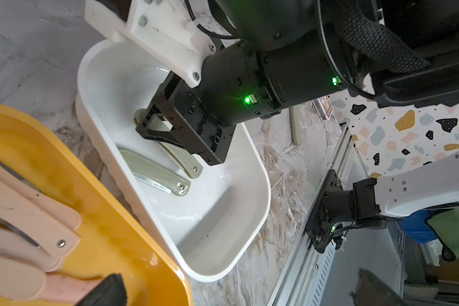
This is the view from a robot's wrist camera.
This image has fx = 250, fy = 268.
The distance from the fingertips to the white tray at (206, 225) is 23.9 cm.
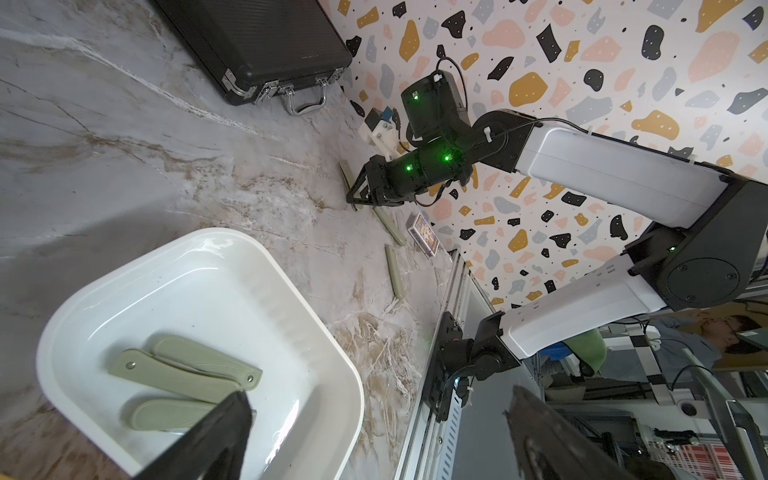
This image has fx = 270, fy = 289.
The distance from the fingertips to the white tray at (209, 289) is 25.5 cm.
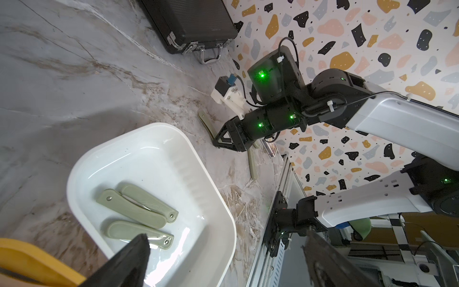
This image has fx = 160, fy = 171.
The distance from the fingertips to the white tray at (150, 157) is 22.8 cm.
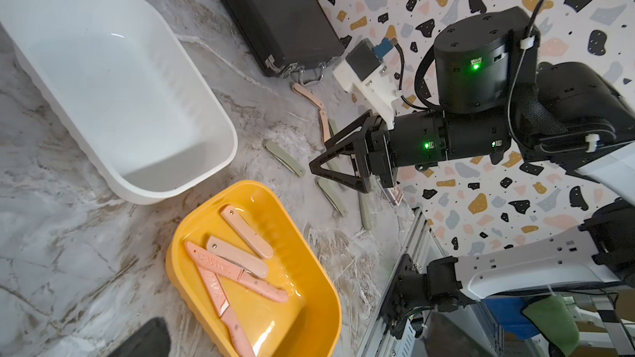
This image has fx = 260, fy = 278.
The distance from the fingertips to the white tub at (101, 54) is 40.2 cm.
